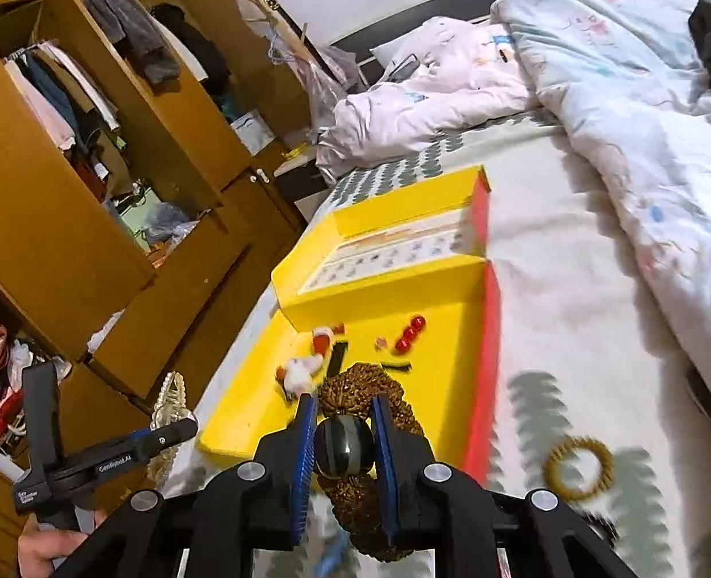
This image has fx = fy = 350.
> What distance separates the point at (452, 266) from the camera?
40.4 cm
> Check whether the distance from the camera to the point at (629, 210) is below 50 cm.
yes
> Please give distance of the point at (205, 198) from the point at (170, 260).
28.1 cm
